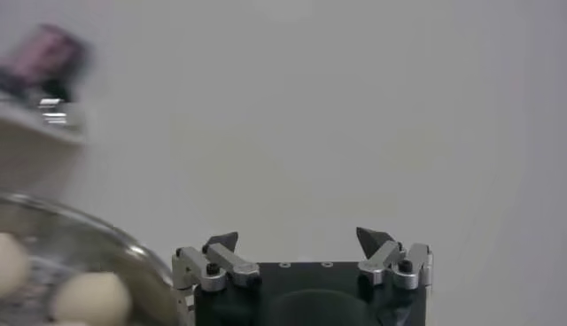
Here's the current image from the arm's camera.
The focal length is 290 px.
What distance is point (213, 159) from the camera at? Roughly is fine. 686 millimetres
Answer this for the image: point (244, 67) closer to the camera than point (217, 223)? no
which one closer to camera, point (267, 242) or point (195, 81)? point (267, 242)
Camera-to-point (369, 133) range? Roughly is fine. 591 millimetres
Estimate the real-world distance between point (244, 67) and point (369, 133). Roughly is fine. 376 millimetres
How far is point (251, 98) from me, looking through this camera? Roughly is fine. 712 millimetres
